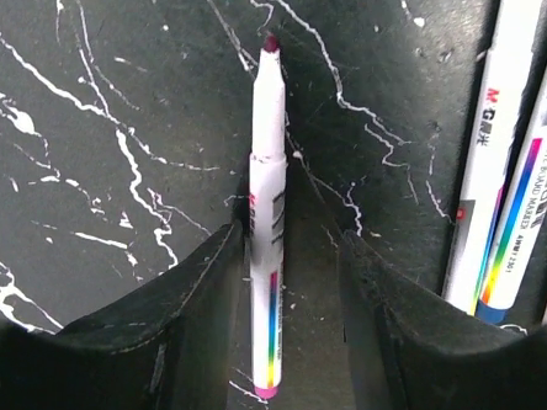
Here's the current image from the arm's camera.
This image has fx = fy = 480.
Which is the far one, the spot at column 155, row 17 or the spot at column 123, row 235? Format: JSON Answer: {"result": "spot at column 123, row 235"}
Which is the far one, the spot at column 317, row 134 or the spot at column 75, row 217? Format: JSON Answer: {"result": "spot at column 75, row 217"}
How far away from the viewer does the spot at column 434, row 186 sit, in centimeters? Format: JSON Answer: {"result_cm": 13.7}
